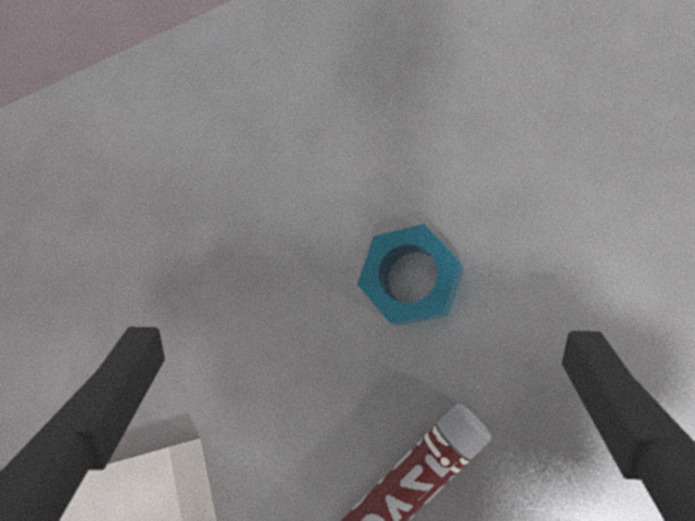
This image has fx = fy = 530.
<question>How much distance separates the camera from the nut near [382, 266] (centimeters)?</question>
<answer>Around 19.1 centimeters.</answer>
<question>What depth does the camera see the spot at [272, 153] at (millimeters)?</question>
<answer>Around 226 millimeters.</answer>
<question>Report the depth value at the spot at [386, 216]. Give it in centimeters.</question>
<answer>Around 20.6 centimeters.</answer>
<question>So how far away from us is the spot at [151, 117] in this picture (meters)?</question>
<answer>Around 0.248 meters.</answer>
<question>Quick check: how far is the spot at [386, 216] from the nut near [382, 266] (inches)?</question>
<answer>Around 1.0 inches.</answer>
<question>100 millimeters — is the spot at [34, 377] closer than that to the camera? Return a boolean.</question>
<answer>False</answer>
